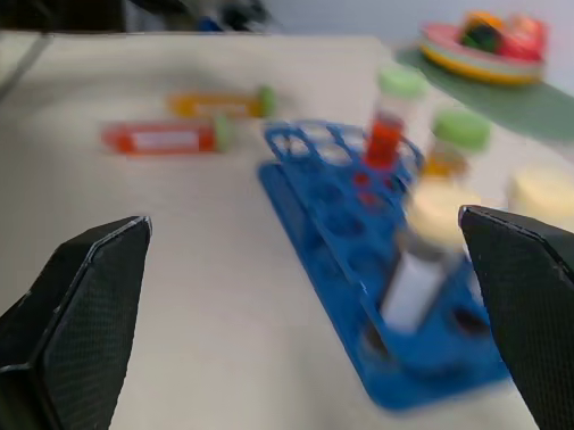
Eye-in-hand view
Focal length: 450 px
**Question:** Tell me the distance between the camera and the spot at pixel (489, 306).
**Answer:** 0.092 metres.

**Question:** Estimate how far from the lens the rack @ (363, 267) is.
**Answer:** 0.273 metres.

**Question:** Report the depth value at the spot at pixel (342, 421).
**Answer:** 0.237 metres.

**Question:** So how far away from us is the spot at pixel (298, 309) in this picture?
**Answer:** 0.290 metres.

**Question:** please estimate depth for the spot at pixel (517, 258)
**Answer:** 0.082 metres.

**Question:** Does the spot at pixel (73, 290) appear closer to the camera than the spot at pixel (265, 269) in this picture?
**Answer:** Yes.

**Question:** Is the spot at pixel (259, 112) less than 0.2 metres out from the lens?
**Answer:** No.

**Question:** How far apart are the spot at pixel (298, 309) and the rack @ (363, 267) in real space, point to point?
**Answer:** 0.051 metres.

